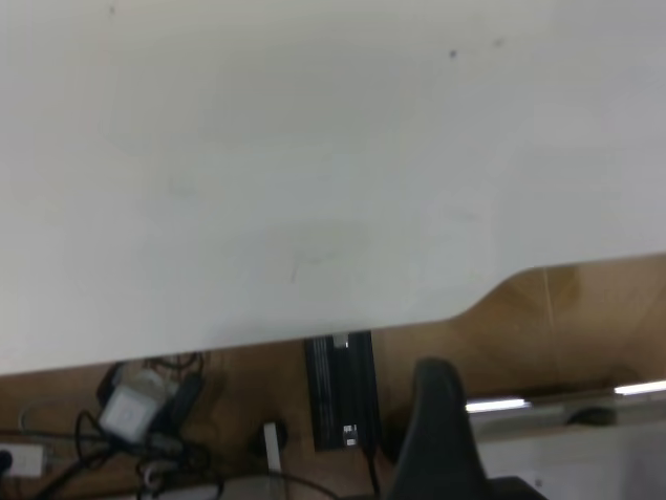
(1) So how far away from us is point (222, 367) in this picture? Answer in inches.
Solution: 42.2 in
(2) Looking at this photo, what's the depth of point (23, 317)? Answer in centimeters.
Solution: 38.5 cm
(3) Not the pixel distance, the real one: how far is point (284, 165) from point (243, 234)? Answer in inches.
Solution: 1.9 in
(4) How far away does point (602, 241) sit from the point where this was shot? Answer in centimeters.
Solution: 39.0 cm
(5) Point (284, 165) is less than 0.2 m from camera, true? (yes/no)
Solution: No
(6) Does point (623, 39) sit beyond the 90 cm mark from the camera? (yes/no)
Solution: No
